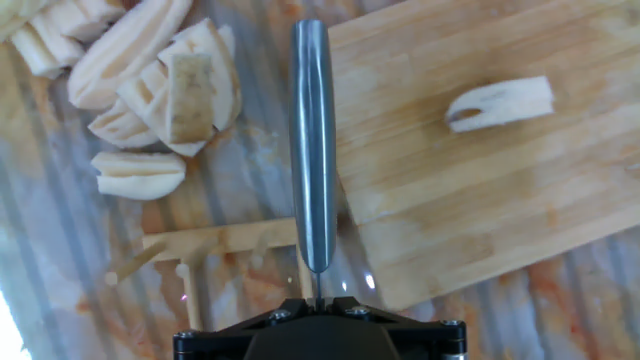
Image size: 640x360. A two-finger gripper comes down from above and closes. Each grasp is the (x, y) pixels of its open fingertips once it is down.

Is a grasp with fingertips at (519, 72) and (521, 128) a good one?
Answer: Yes

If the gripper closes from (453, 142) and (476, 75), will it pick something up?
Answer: Yes

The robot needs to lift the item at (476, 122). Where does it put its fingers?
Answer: [[484, 73], [496, 139]]

